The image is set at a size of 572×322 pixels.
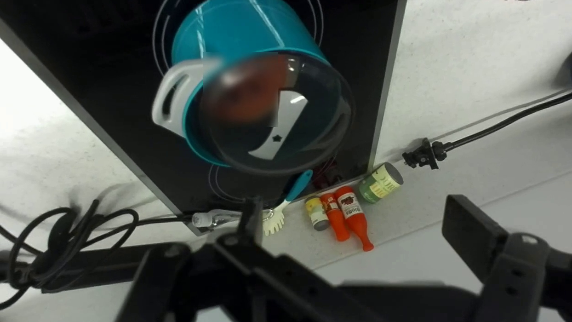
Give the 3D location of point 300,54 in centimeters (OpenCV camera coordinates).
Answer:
(0.9, -6.4, 20.3)

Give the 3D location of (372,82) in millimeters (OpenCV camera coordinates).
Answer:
(98, -89, 382)

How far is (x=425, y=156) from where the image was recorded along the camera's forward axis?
1.651ft

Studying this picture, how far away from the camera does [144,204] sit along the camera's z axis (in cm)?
42.8

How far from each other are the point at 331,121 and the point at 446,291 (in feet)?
0.619

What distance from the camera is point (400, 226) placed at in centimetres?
57.5

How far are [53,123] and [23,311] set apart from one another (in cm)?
45.3

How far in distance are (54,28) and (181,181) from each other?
0.217 meters

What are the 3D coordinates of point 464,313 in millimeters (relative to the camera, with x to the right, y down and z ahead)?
(45, 38, 84)

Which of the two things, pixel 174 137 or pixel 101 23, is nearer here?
pixel 101 23

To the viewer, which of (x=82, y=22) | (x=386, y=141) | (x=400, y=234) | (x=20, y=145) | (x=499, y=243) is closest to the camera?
(x=499, y=243)

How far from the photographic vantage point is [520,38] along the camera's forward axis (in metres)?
0.410

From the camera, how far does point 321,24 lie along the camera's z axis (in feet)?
0.972

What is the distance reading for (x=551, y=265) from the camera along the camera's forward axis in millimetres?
108

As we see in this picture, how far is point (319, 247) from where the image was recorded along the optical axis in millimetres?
576

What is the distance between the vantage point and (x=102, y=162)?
0.344 m

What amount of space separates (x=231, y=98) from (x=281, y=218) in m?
0.402

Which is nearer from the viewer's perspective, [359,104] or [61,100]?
[61,100]

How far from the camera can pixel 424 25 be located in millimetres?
342

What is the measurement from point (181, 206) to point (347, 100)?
296 millimetres

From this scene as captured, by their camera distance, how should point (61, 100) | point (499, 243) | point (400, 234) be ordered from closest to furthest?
point (499, 243), point (61, 100), point (400, 234)

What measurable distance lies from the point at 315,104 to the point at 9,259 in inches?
11.79

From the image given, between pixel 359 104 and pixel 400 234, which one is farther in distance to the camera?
pixel 400 234
